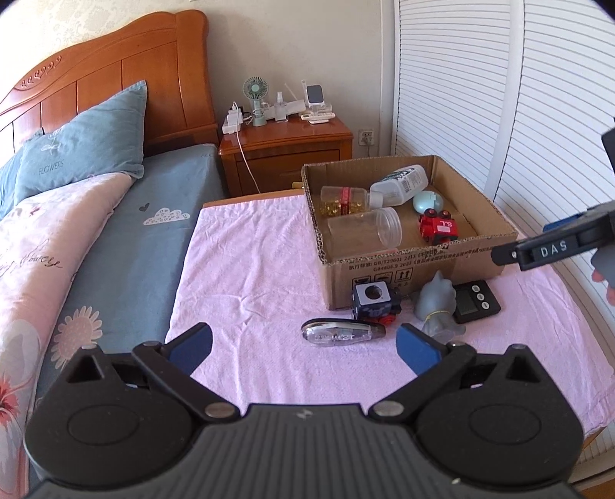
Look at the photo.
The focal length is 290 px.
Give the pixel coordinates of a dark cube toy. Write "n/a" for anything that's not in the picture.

(374, 303)

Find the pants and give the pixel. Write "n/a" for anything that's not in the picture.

n/a

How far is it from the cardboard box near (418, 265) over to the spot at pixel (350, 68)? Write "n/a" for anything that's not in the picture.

120.5 cm

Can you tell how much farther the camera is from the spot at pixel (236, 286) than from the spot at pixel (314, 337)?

8.6 cm

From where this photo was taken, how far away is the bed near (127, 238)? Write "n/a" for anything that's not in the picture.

60.2 cm

